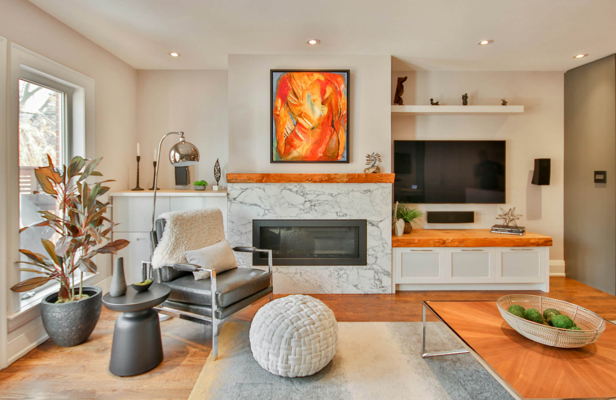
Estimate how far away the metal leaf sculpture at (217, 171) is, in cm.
385.4
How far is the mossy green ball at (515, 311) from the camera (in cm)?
176.7
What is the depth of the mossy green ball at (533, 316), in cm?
171.7
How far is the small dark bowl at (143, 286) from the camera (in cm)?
214.5
